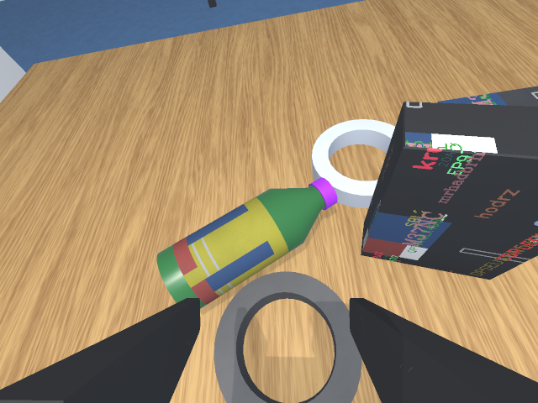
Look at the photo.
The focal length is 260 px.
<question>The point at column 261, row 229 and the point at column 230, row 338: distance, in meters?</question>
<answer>0.089 m.</answer>
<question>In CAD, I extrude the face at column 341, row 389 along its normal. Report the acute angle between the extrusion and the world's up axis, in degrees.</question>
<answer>0 degrees.</answer>
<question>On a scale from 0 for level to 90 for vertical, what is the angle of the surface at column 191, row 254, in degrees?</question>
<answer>3 degrees.</answer>
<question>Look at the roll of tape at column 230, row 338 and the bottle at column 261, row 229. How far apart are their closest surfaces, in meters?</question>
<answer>0.004 m.</answer>
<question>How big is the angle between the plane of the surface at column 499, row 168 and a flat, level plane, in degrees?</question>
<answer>90 degrees.</answer>
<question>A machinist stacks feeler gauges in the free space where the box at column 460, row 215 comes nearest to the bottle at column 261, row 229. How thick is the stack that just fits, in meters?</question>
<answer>0.029 m.</answer>
